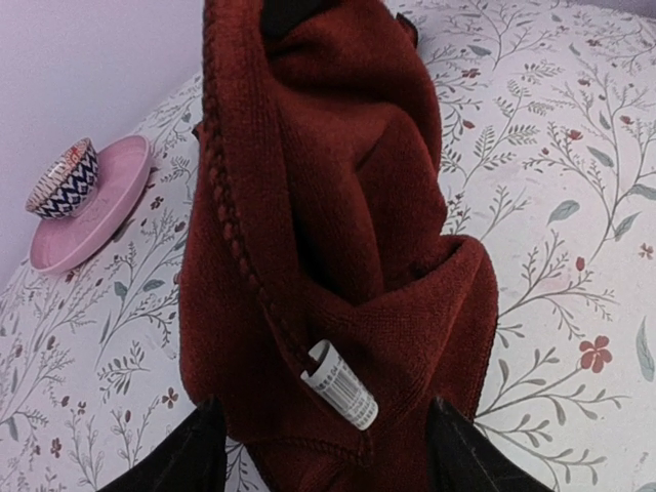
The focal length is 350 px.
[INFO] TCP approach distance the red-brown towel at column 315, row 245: 0.035 m
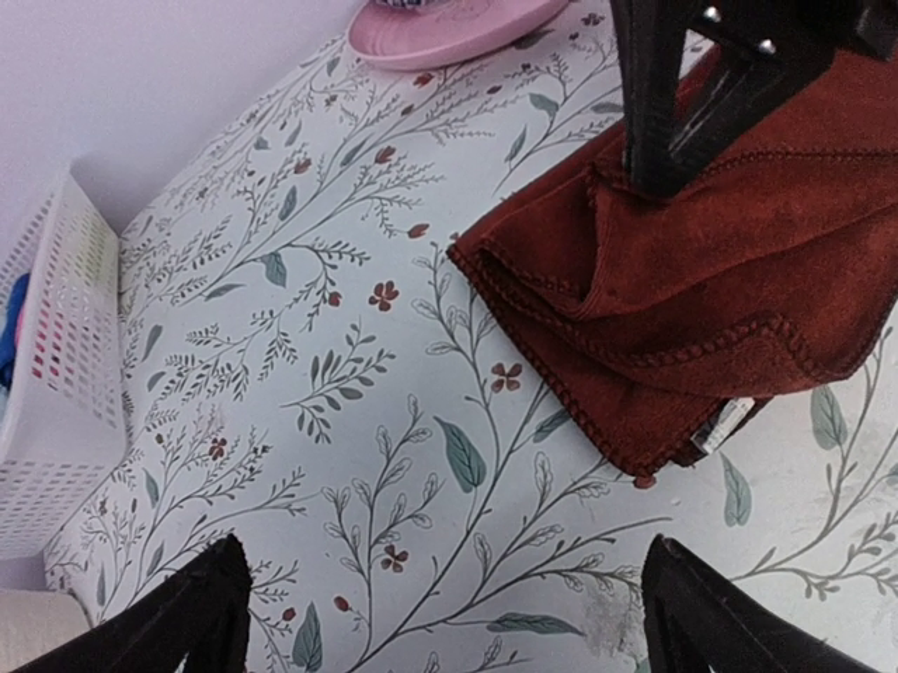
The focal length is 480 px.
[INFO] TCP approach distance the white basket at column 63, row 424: 0.110 m
